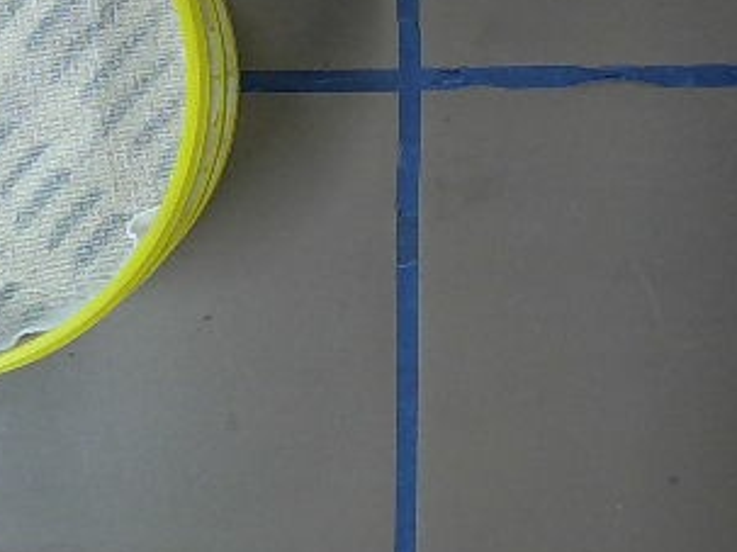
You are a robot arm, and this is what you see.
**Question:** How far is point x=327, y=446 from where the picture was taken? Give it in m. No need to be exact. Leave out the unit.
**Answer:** 0.54

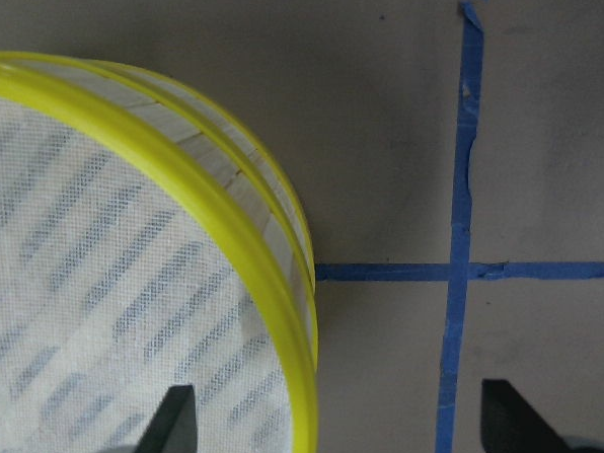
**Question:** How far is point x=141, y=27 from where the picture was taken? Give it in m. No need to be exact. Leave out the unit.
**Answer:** 0.22

